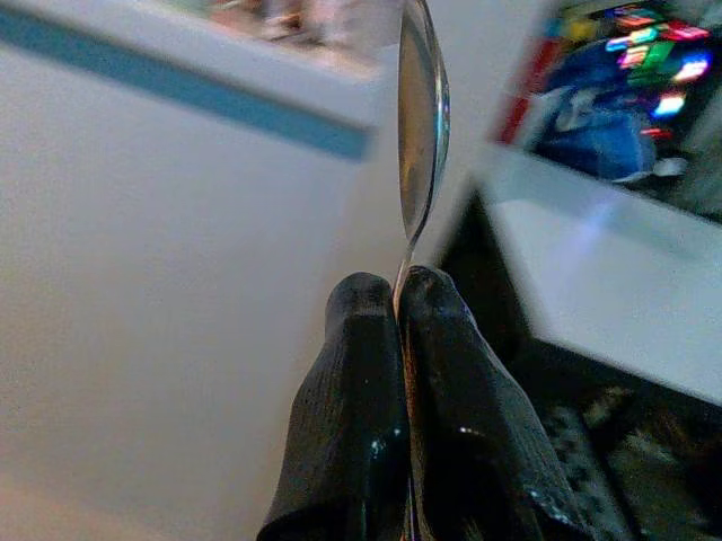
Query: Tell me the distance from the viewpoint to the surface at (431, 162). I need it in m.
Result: 0.094
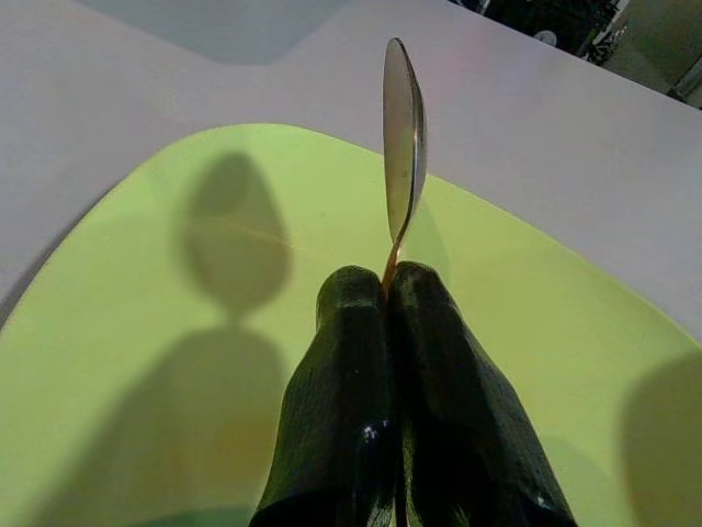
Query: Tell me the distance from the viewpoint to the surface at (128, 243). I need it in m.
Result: 0.132
